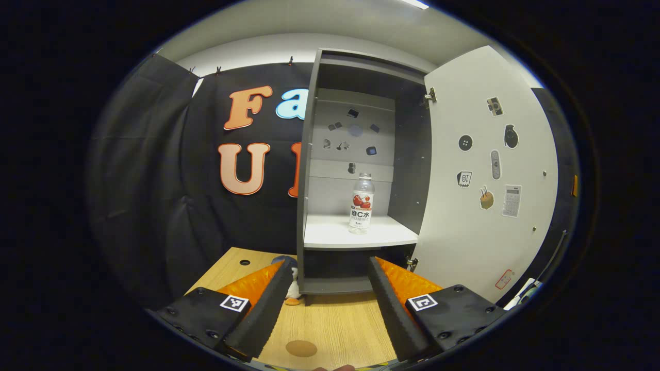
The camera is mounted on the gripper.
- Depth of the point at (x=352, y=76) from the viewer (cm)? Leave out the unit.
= 44.9
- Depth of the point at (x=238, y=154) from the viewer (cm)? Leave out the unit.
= 78.9
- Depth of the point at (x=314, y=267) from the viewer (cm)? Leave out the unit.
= 54.6
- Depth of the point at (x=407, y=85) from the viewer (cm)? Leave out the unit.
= 44.0
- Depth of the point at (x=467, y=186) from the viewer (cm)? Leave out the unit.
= 27.0
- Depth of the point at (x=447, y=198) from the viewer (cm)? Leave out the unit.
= 33.6
